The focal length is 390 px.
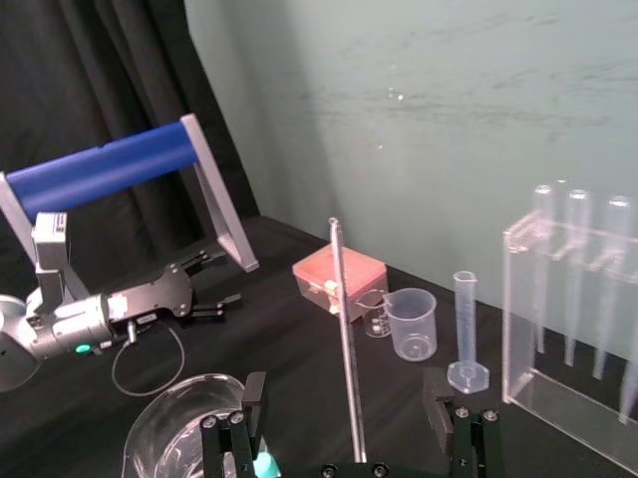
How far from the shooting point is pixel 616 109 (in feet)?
1.695

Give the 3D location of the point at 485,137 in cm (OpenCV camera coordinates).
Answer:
(28.6, -18.9, 68.5)

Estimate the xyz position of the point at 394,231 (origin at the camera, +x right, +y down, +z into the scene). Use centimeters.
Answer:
(18.5, -3.6, 101.9)

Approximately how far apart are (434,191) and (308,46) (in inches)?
18.48

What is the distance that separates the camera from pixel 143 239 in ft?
3.953

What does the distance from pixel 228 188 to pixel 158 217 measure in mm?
256

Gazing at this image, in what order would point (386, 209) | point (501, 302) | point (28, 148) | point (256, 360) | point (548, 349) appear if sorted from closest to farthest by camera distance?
1. point (548, 349)
2. point (256, 360)
3. point (501, 302)
4. point (386, 209)
5. point (28, 148)

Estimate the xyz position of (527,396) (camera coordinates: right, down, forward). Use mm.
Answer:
(196, 145, 372)

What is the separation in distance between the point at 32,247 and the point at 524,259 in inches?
24.56

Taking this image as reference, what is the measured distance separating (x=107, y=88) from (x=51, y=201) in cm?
56.9

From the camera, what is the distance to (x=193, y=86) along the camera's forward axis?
0.927 metres

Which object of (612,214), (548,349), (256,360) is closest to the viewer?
(612,214)

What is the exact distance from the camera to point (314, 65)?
96.2cm

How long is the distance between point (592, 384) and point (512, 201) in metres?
0.403

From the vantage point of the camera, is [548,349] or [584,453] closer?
[584,453]

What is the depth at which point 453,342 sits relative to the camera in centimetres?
46.2

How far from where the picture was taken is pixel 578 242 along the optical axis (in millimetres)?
270

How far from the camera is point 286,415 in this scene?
42.4 cm

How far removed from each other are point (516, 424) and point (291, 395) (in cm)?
23.1

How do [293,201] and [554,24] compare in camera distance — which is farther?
[293,201]

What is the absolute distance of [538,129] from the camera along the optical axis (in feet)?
1.994

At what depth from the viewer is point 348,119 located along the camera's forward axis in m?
0.955

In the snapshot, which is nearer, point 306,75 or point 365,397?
point 365,397
